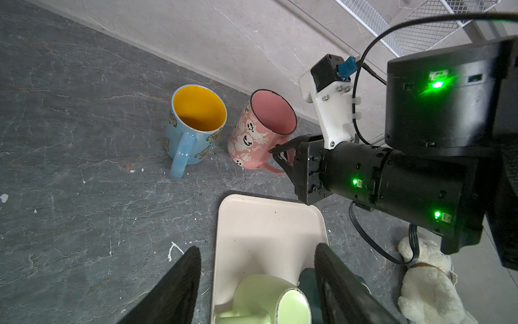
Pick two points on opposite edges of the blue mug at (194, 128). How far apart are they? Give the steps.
Physical size: about 13.1 cm
Edges: (189, 164), (202, 86)
Size in pixels = sqrt((202 - 189)^2 + (164 - 86)^2) = 79 px
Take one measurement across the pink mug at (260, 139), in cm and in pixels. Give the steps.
Physical size: about 13.5 cm
Edges: (252, 169), (274, 92)
Size in pixels = sqrt((274 - 252)^2 + (169 - 92)^2) = 80 px
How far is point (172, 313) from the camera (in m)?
0.063
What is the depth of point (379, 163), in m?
0.157
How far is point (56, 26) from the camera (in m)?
0.339
